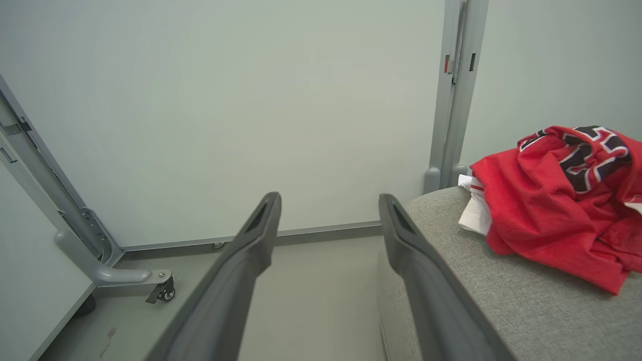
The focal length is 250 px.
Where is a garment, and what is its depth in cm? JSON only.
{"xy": [560, 183], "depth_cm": 20.1}
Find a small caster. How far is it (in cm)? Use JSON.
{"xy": [163, 292], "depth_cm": 63.8}
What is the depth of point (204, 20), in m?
0.46
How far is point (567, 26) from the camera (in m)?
0.47
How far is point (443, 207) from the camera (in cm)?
33.7
